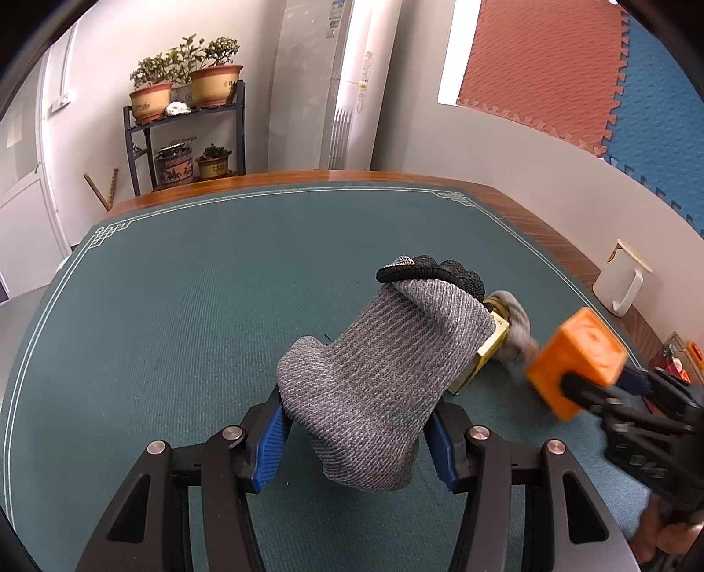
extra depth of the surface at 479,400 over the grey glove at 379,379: 7 cm
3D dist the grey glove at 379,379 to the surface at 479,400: 11 cm
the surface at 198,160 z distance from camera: 103 cm
